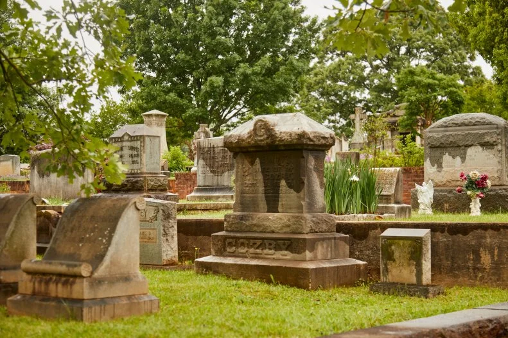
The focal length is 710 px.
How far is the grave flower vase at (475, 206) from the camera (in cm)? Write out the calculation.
Edge pixels: (475, 197), (475, 216)
Actual span ≈ 34.8 cm
Span in pixels = 216 − 197 = 19 px
Depth = focal length × actual span ÷ span in pixels = 710 × 34.8 ÷ 19 = 1300.4 cm
